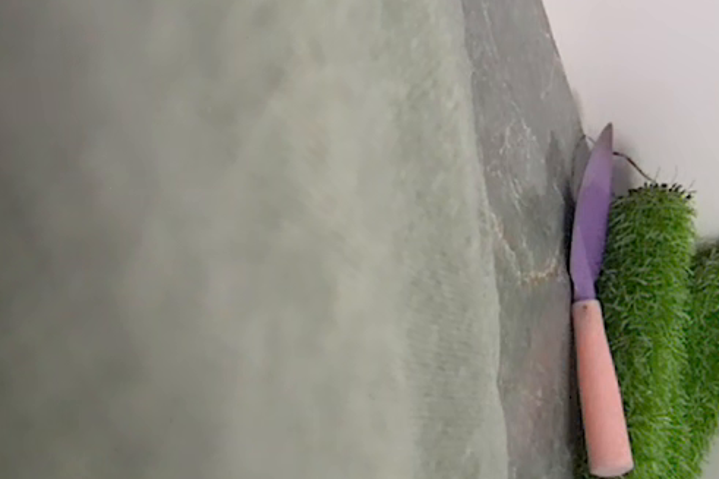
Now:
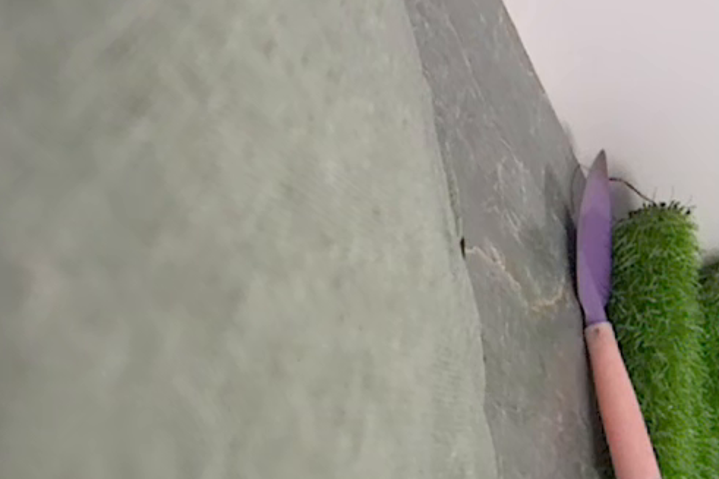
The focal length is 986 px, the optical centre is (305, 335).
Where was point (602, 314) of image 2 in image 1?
[591, 290]
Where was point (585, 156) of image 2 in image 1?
[591, 127]
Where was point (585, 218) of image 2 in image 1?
[584, 191]
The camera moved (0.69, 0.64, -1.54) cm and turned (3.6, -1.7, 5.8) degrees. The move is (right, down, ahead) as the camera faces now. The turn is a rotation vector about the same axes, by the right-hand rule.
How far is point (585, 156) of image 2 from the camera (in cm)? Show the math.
Same point in image 1: (591, 127)
Lens distortion: small, but non-square pixels can throw off triangulation
Depth: about 70.1 cm
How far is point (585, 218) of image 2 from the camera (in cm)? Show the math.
Same point in image 1: (584, 191)
Lens distortion: small, but non-square pixels can throw off triangulation
Depth: about 63.6 cm
